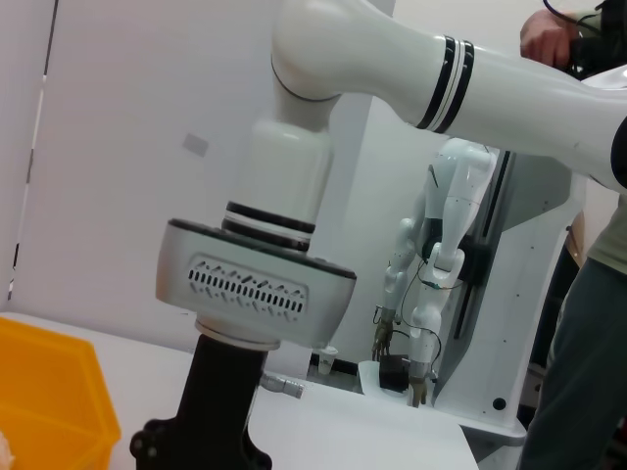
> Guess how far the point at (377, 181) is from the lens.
I'd say 2592 millimetres.
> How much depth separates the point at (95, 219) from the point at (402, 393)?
1321 millimetres.
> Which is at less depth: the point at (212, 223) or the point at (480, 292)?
Looks like the point at (212, 223).
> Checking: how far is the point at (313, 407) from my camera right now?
686 millimetres from the camera.
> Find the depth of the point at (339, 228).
It's roughly 758 millimetres from the lens.
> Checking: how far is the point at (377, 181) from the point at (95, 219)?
I'd say 1928 millimetres.
